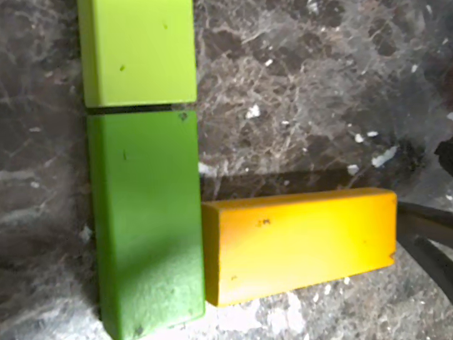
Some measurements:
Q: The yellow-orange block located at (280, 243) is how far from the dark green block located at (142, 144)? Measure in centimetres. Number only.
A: 6.0
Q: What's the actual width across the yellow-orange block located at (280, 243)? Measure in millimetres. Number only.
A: 31
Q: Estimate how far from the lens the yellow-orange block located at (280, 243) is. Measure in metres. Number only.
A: 0.144
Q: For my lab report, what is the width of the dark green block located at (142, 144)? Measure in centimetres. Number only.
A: 3.1
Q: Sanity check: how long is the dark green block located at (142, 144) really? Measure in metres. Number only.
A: 0.059
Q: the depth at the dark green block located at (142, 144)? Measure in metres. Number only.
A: 0.118
